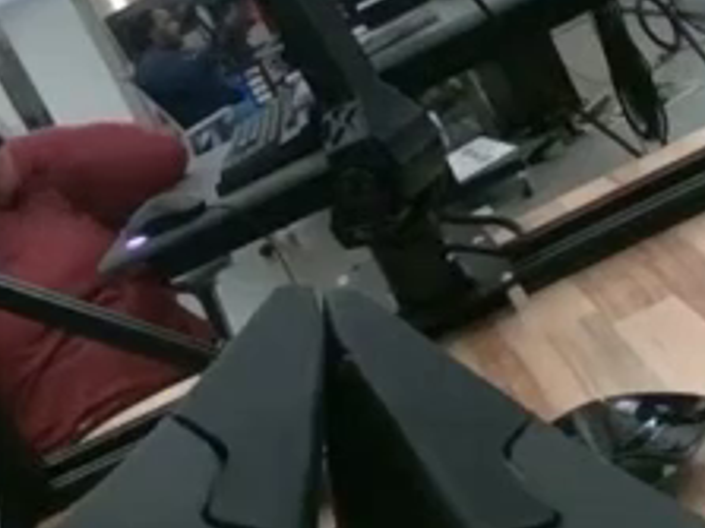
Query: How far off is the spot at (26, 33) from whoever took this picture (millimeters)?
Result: about 4461 mm
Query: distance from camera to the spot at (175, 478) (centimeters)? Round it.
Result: about 7 cm
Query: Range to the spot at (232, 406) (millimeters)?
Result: about 79 mm
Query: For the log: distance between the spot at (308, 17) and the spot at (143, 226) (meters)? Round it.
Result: about 0.65 m
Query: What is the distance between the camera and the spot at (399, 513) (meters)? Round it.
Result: about 0.08 m
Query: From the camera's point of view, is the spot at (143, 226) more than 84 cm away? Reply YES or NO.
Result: YES
